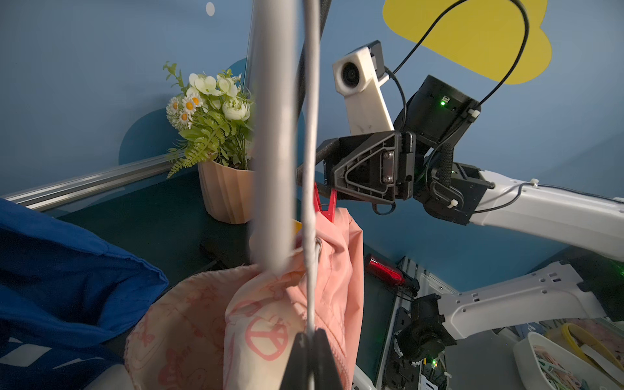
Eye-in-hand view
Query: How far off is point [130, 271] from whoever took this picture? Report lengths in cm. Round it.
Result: Maybe 18 centimetres.
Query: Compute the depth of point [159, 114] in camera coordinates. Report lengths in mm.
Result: It's about 537 millimetres away.
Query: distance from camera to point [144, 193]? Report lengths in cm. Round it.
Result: Depth: 56 centimetres.
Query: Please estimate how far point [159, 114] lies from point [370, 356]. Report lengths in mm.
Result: Roughly 725 millimetres.
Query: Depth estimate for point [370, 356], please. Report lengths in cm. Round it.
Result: Depth: 48 centimetres.
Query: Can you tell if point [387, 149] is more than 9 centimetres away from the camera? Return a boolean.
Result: true
